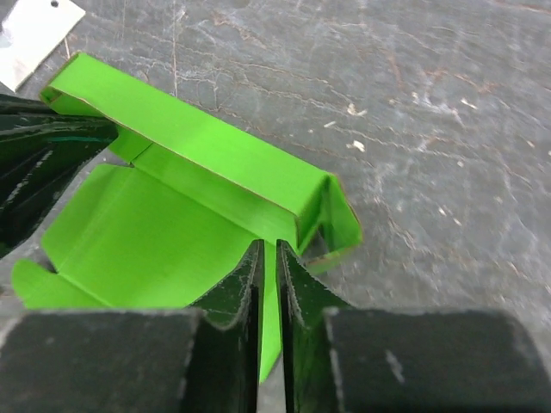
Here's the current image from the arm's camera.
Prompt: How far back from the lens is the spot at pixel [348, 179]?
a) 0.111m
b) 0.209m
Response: b

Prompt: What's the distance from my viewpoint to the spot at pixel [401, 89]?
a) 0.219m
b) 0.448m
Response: a

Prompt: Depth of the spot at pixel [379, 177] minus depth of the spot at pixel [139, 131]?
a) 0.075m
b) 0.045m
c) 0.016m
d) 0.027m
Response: a

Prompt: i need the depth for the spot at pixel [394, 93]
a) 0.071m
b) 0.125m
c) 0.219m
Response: c

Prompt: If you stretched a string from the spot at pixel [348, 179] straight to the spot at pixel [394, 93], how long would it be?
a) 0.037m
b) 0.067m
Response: b

